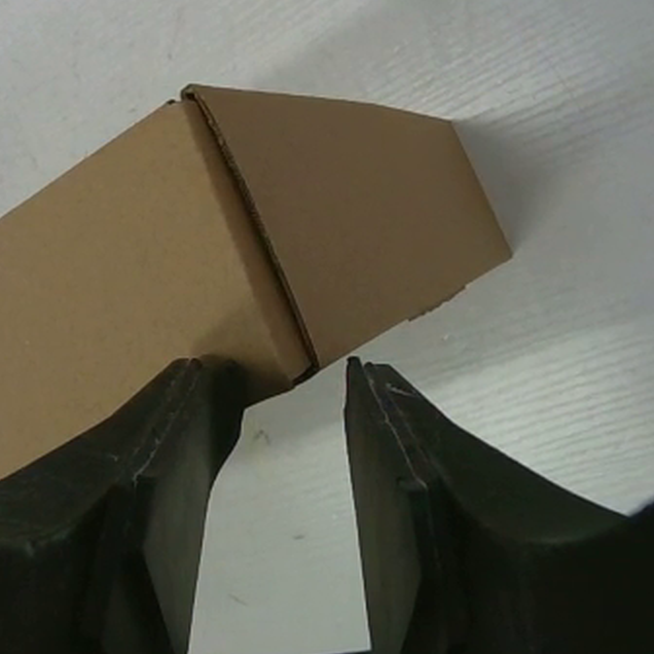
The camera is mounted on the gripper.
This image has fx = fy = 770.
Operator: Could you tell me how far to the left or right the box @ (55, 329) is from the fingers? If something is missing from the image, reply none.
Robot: Left 4.8 cm.
